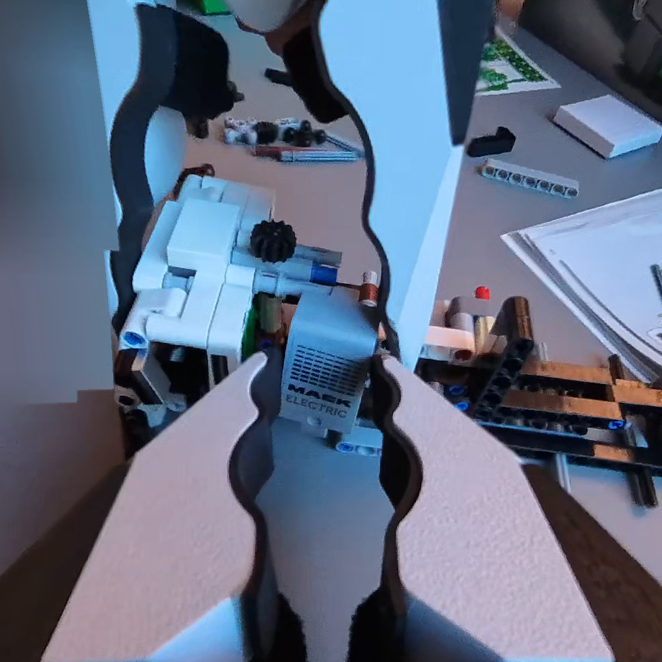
Depth to pixel (x=623, y=86), please. (Unit: mm) Reply in plain English.
Judging by eye, pixel (x=623, y=86) is 406 mm from the camera.

Figure out whether pixel (x=253, y=632) or pixel (x=293, y=185) is nearer the camera. Reply in plain English.
Weighing pixel (x=293, y=185) against pixel (x=253, y=632) for camera distance, the nearer is pixel (x=253, y=632).

Of pixel (x=204, y=174) and pixel (x=122, y=447), which one is farther from the camera? Reply in plain English.
Comparing pixel (x=204, y=174) and pixel (x=122, y=447), the more distant object is pixel (x=204, y=174).

What distance is pixel (x=573, y=148) from the camera at? (Unit: mm) Reply in plain English.
From the lens, pixel (x=573, y=148) is about 354 mm away.

Tell me if pixel (x=352, y=603) is nearer to the camera than 400 mm. True or false?
True

